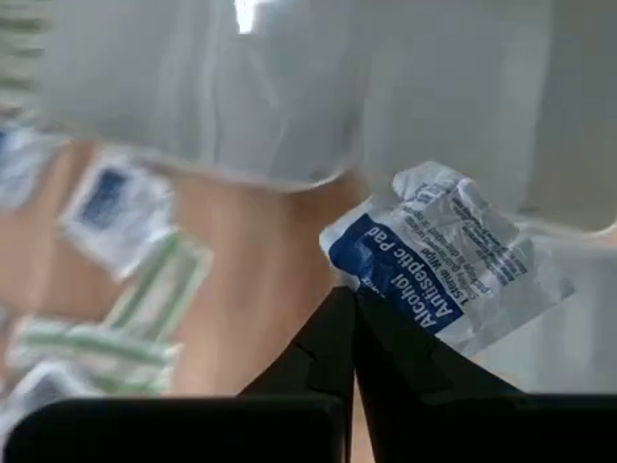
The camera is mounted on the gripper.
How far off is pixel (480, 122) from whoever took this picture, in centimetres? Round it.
roughly 28 cm

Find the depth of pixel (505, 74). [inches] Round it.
roughly 11 in

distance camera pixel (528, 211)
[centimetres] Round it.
roughly 27 cm

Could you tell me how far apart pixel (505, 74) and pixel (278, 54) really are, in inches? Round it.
roughly 6 in

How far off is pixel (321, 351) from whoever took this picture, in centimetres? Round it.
roughly 7 cm

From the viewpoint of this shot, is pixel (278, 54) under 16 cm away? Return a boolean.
false

